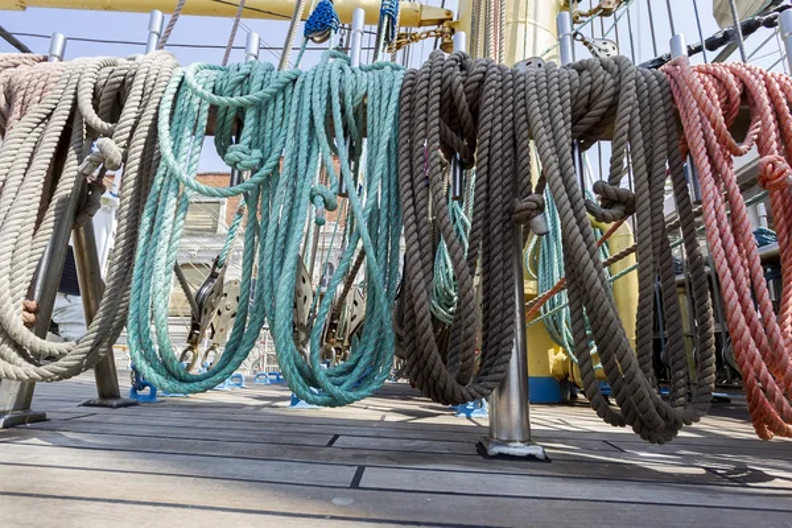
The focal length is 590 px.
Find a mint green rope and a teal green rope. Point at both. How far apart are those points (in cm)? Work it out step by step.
Mint green rope: at (273, 215), depth ≈ 145.3 cm
Teal green rope: at (366, 225), depth ≈ 141.1 cm
Offset across the image ≈ 23.2 cm
Depth offset = 145.3 − 141.1 = 4.2 cm
Distance = √(offset across the image² + depth offset²) = √(23.2² + 4.2²) = 23.6 cm
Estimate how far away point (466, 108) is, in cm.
145.3
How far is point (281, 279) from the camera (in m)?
1.38
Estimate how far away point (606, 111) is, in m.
1.46
